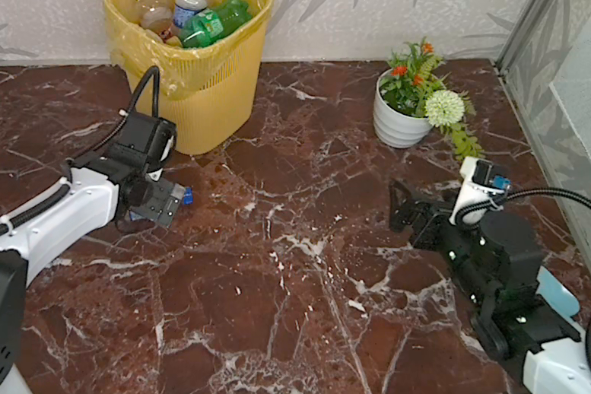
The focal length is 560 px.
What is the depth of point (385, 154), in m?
1.081
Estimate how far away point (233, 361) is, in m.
0.837
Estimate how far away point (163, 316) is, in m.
0.884
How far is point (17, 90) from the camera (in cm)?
118.9
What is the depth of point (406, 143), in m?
1.072
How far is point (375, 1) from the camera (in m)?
1.155
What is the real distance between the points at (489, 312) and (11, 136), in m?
0.884
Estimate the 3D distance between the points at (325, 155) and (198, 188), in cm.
25.2
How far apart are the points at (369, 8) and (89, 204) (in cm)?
79.6
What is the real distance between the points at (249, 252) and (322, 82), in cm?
43.0
